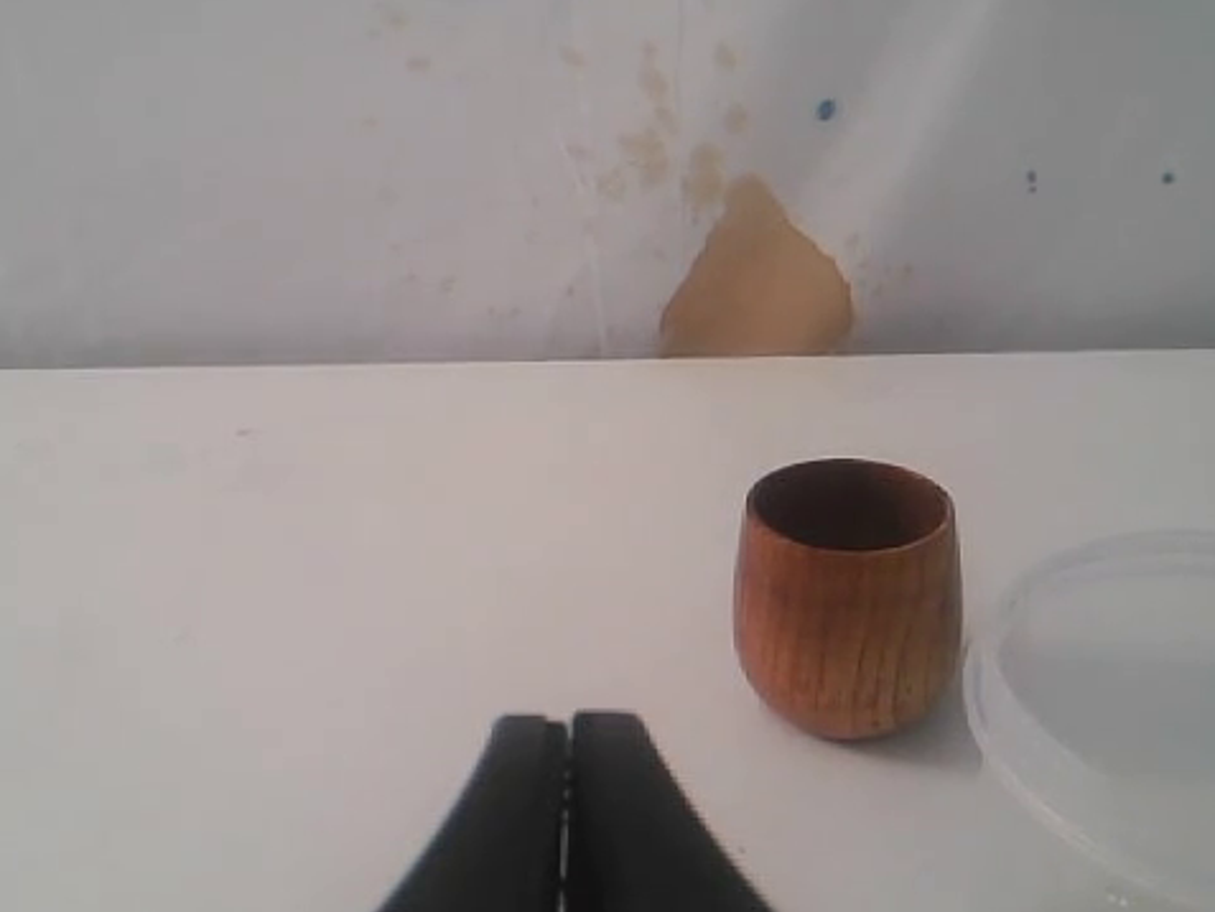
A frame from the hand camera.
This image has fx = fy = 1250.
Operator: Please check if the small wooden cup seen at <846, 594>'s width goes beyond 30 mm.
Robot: yep
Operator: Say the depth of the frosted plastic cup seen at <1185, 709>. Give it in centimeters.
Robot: approximately 41.6 cm
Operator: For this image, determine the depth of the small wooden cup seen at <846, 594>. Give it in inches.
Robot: approximately 15.0 in
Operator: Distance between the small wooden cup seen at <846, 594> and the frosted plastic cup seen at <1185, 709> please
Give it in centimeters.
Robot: approximately 13.1 cm
